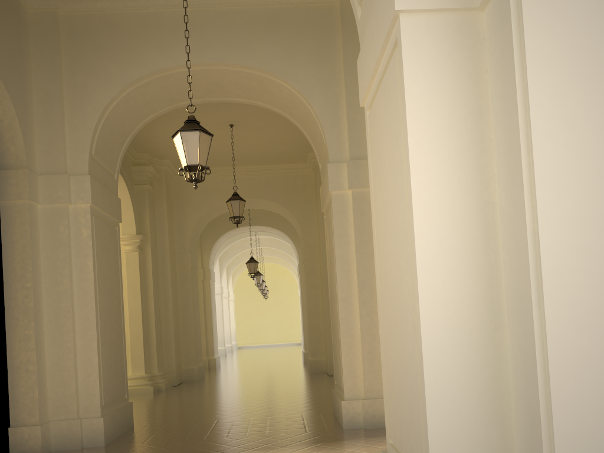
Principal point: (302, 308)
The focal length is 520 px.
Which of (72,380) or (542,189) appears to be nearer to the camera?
(542,189)

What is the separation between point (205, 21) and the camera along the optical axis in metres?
7.82

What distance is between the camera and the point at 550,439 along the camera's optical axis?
2.92 m

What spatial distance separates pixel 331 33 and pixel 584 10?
564 cm

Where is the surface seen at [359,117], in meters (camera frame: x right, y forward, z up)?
(0.86, 7.77, 2.88)

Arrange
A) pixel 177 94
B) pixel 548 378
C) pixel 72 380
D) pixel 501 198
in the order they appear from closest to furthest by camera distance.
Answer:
1. pixel 548 378
2. pixel 501 198
3. pixel 72 380
4. pixel 177 94

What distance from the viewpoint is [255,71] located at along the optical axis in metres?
8.02

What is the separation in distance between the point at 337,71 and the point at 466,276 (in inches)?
226

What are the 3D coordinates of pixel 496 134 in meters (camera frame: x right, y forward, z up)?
(1.23, 3.27, 1.10)

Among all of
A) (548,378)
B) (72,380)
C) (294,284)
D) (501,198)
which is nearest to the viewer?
(548,378)

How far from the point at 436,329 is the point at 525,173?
105 centimetres

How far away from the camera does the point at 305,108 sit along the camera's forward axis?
821cm

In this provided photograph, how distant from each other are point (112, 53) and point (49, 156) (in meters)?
1.82

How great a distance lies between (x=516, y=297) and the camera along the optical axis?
10.2 feet

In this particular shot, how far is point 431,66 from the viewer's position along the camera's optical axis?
131 inches

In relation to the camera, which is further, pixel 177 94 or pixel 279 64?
pixel 177 94

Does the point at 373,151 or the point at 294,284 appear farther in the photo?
the point at 294,284

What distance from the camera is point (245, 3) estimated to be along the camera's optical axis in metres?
7.80

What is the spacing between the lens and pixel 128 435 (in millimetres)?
8263

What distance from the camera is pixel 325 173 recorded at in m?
8.10

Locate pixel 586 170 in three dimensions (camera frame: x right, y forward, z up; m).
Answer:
(1.62, 2.93, 0.79)

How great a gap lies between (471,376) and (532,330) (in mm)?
509

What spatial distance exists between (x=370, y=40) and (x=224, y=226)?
17045 mm
